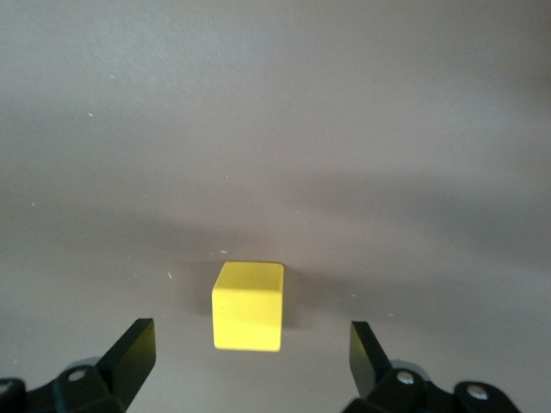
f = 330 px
Operator: Say the depth of the point at <417, 104>.
Robot: About 23.6 cm.
Operator: Estimate the true distance between the point at <342, 152> and the point at <396, 256>.
Robot: Estimated: 9.6 cm.
Operator: What's the camera depth reading for the point at <18, 243>?
Robot: The camera is 28.9 cm from the point at <18, 243>.
Operator: How far is the point at <518, 159> from the point at <337, 41>?
Robot: ~15.7 cm
Operator: Is the point at <337, 41> more in the foreground than the point at <347, 251>? Write 1 for yes and 0 for no.
Robot: 1
Operator: distance from camera to the point at <342, 152>?
Robot: Depth: 24.8 cm.
Operator: From this vantage point, how far off is the point at <396, 256>?
Robot: About 26.8 cm.
